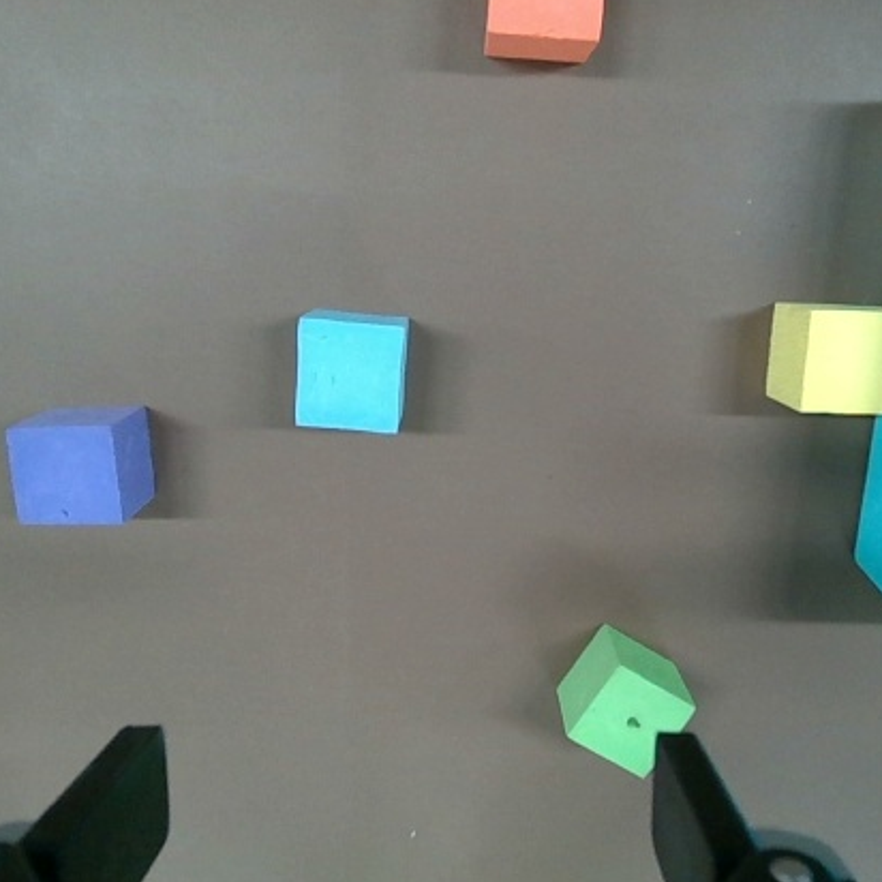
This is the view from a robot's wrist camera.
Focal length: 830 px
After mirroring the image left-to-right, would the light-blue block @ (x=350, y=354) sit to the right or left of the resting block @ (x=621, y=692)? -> right
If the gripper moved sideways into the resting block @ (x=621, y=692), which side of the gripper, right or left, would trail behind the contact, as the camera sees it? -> left
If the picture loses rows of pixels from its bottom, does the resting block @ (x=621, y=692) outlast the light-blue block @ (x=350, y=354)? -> no
